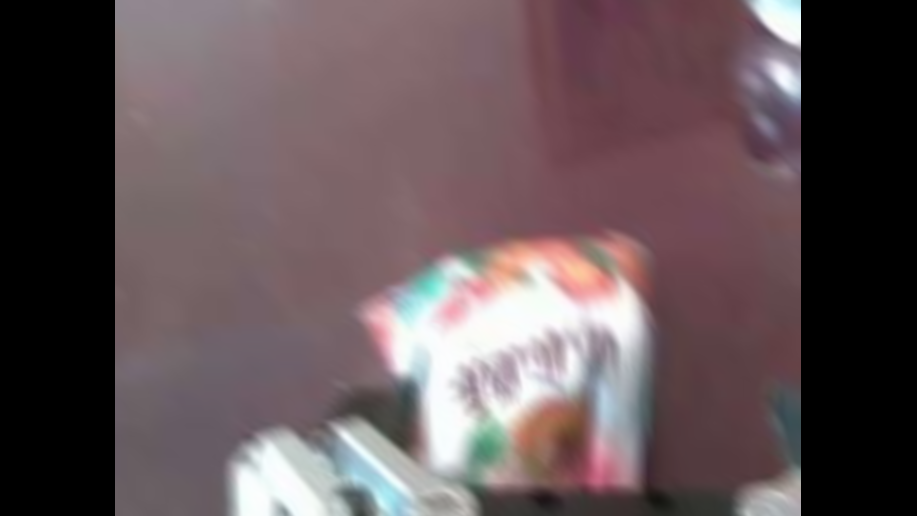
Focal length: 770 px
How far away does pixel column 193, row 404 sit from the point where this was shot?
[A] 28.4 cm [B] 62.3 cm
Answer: [A] 28.4 cm
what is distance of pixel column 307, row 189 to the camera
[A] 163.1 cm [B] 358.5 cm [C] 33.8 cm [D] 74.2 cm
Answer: [C] 33.8 cm
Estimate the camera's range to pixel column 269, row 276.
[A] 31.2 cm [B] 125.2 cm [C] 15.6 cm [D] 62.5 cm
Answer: [A] 31.2 cm
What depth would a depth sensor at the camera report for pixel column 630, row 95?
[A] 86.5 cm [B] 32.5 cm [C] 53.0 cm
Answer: [B] 32.5 cm
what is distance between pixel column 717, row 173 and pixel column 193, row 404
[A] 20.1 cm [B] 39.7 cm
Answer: [A] 20.1 cm
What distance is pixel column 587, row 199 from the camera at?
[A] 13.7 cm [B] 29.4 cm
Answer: [B] 29.4 cm
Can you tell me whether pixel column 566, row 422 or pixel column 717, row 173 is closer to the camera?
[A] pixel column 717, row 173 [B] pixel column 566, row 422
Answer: [B] pixel column 566, row 422
